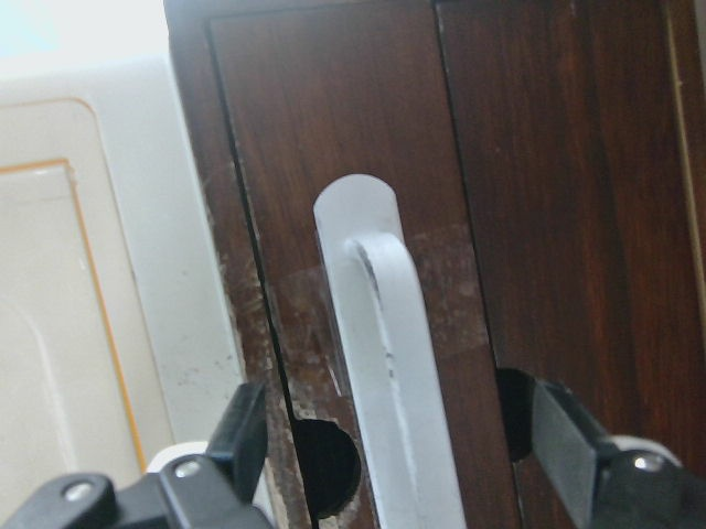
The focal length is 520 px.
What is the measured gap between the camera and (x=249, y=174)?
0.563 feet

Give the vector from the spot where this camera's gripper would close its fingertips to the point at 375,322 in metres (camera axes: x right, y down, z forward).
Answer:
(-0.007, -0.018, 0.016)

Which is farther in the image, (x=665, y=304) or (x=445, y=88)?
(x=665, y=304)

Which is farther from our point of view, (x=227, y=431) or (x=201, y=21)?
(x=201, y=21)

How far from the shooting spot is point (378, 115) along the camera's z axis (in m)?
0.180

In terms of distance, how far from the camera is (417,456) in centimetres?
15.4

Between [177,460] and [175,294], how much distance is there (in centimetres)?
8.3

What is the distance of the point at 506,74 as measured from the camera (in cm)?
19.0

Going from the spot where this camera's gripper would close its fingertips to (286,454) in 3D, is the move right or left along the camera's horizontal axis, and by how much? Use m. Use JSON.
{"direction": "left", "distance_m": 0.037}

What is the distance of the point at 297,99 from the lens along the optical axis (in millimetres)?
174

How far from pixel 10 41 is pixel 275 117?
9.0 cm

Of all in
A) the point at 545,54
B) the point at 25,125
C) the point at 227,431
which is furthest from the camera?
the point at 545,54

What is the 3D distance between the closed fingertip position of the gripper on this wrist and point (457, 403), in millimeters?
45

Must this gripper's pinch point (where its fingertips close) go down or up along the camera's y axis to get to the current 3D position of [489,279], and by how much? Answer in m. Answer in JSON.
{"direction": "up", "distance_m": 0.032}

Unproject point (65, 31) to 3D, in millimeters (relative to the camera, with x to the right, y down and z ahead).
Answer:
(-99, -77, 171)

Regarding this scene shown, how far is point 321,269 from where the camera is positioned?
0.585 ft

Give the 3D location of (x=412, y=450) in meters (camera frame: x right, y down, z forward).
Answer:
(0.015, 0.056, 0.153)

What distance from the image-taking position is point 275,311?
0.577 ft

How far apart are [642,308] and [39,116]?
231 millimetres

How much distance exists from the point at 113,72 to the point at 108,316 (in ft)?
0.263

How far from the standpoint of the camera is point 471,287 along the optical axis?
19.3 centimetres

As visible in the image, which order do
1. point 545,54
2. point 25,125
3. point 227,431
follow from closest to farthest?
point 227,431 → point 25,125 → point 545,54

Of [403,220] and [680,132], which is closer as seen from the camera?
[403,220]

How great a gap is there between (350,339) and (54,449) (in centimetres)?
10.4

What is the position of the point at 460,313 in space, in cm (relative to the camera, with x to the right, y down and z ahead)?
(3.7, 1.9, 19.2)

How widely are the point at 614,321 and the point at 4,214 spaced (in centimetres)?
22.2

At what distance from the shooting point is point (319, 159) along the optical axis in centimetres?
17.6
